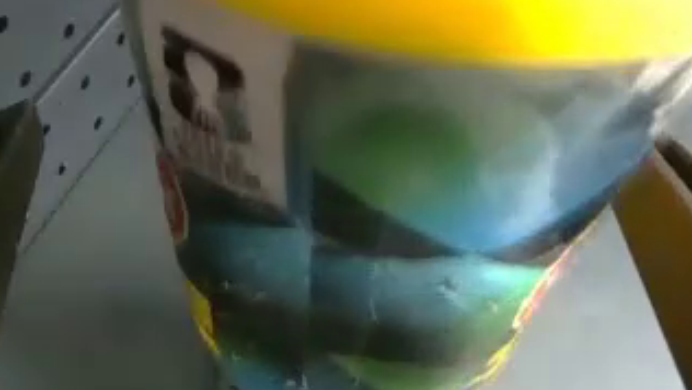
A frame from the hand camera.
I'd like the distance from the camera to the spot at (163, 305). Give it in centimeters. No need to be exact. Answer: ~25 centimeters
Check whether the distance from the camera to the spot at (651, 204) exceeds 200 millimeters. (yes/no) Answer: No
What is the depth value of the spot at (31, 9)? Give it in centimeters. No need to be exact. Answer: ~22 centimeters
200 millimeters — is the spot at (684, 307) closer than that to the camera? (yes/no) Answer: Yes
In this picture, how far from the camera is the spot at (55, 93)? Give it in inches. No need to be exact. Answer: ~10 inches
